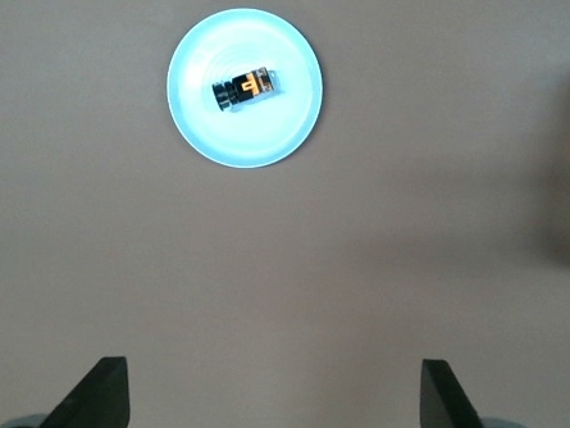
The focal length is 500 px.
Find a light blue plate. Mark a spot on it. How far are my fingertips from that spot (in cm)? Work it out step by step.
Where the fingertips would meet: pixel (275, 386), depth ≈ 16.4 cm
Light blue plate: pixel (235, 42), depth ≈ 58.7 cm
Ahead = object depth - fingertip depth = 58.7 - 16.4 = 42.3 cm
Right of the fingertips ≈ -7.4 cm
Down from the fingertips ≈ -24.7 cm
Straight-line distance = √(ahead² + right² + down²) = √(42.3² + (-7.4)² + (-24.7)²) = 49.5 cm
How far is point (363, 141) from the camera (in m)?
0.610
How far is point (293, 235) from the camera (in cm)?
63.4
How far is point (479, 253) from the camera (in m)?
0.628
